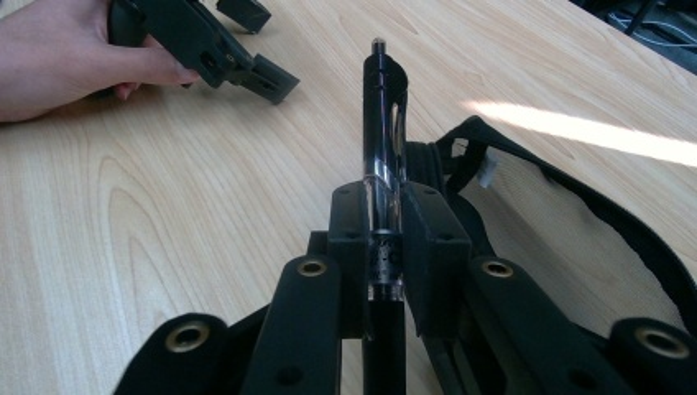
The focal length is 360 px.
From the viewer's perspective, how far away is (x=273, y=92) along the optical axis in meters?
0.25

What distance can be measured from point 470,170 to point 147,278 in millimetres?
189

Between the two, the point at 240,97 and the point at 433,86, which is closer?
the point at 240,97

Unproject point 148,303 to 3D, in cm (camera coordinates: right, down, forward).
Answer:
(-10.2, 5.5, 18.2)

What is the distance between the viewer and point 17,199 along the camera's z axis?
21.0 cm

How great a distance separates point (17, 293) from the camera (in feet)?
0.59

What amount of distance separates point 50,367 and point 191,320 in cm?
16.0

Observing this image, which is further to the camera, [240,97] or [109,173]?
[240,97]

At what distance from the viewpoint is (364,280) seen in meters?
0.08

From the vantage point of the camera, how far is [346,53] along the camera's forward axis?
311 mm

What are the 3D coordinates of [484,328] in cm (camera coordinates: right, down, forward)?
(2.5, 2.4, 6.4)

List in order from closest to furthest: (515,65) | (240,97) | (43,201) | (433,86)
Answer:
1. (43,201)
2. (240,97)
3. (433,86)
4. (515,65)

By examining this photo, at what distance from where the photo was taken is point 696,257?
21.9 cm

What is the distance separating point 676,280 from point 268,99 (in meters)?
0.24

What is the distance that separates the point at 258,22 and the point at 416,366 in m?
0.29

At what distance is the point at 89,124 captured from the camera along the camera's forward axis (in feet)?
0.81

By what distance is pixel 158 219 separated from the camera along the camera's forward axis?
209 mm

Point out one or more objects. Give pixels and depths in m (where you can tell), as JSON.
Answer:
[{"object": "ballpoint pen", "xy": [387, 124], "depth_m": 0.120}, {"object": "black mesh pouch", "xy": [566, 223]}]
